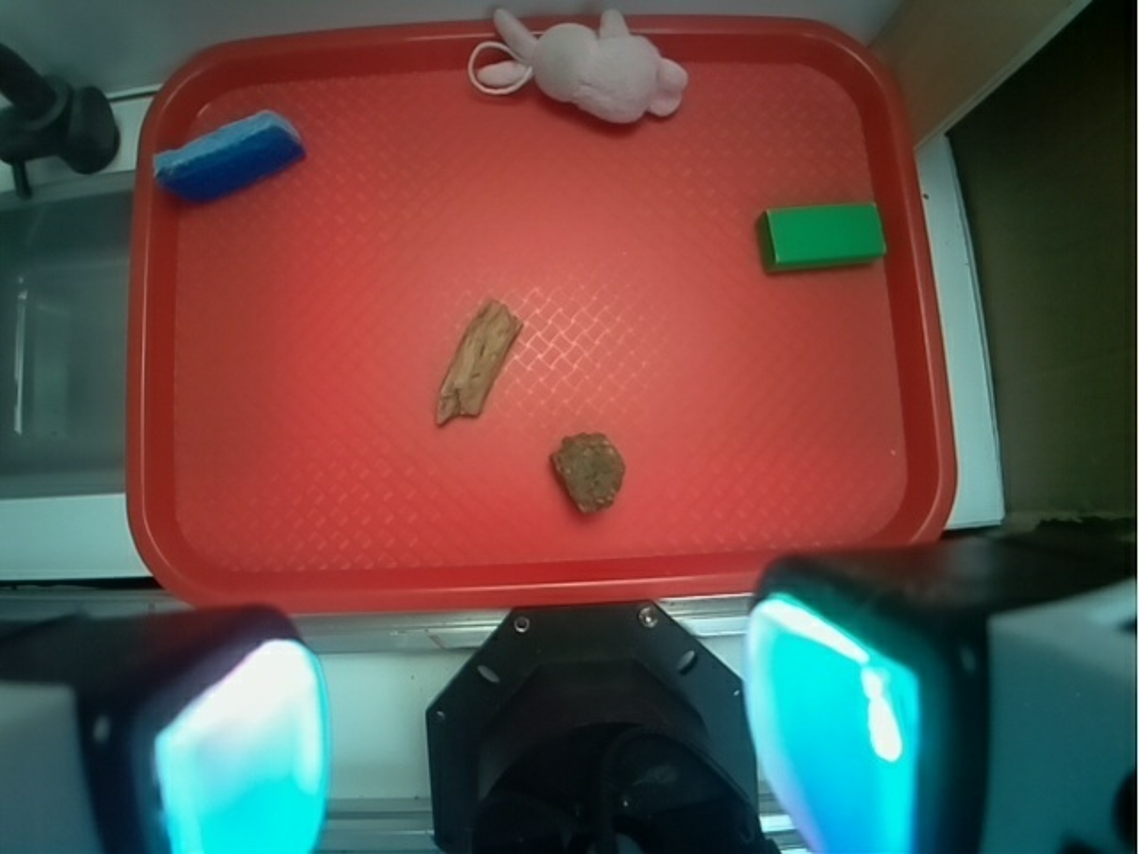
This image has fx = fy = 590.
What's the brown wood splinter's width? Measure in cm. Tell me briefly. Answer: Probably around 2.4 centimetres.
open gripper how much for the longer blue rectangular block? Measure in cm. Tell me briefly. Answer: Around 3.0 centimetres across.
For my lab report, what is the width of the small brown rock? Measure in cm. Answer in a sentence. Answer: That'd be about 3.2 centimetres.
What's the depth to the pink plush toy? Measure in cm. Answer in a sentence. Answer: The camera is 28.3 centimetres from the pink plush toy.
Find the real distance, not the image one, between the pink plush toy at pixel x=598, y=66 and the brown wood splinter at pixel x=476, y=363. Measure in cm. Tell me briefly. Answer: Roughly 16.0 centimetres in a straight line.
